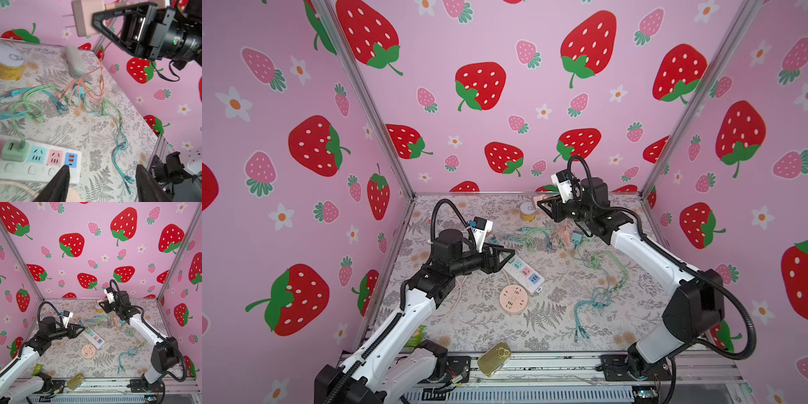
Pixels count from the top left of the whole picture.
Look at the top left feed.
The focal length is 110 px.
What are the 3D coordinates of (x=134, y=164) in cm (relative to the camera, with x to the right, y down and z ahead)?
(14.5, 25.3, 46.6)

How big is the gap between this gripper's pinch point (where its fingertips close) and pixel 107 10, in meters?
0.19

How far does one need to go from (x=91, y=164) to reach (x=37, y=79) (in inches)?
13.45

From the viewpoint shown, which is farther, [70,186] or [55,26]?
[55,26]

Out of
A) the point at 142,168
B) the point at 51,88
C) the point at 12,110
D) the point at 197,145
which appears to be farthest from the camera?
the point at 197,145

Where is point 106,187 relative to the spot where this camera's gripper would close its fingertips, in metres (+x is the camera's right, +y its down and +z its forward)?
(0.017, 0.200, 0.253)

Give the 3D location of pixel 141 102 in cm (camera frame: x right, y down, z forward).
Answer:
(28.2, 1.3, 77.3)

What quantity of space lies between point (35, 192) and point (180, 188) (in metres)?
0.66

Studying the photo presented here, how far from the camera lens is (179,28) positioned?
7.40 inches

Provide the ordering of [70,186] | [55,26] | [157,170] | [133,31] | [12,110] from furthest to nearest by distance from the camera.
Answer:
[55,26] > [157,170] > [12,110] > [70,186] > [133,31]

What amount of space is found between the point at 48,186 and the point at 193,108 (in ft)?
2.51

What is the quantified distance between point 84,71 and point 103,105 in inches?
7.39

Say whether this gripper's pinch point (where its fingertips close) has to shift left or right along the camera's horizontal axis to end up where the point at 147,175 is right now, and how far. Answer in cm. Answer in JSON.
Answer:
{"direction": "right", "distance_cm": 3.1}

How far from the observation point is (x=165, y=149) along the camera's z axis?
66.6 centimetres

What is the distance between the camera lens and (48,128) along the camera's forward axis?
1.134 feet

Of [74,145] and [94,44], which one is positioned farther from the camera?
[94,44]

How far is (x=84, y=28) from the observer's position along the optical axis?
173mm

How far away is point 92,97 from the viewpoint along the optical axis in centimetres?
53.8

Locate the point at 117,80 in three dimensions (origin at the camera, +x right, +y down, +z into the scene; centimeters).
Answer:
(12.2, -14.3, 84.4)

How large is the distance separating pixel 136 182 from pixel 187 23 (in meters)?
0.25

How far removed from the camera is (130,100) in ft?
2.68

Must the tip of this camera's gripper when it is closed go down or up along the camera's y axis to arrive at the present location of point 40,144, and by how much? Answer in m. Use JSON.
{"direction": "down", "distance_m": 0.047}

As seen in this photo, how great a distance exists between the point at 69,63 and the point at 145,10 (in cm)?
44.5

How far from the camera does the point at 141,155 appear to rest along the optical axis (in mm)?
518

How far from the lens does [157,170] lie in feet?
1.52

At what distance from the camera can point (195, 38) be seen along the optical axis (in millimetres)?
197
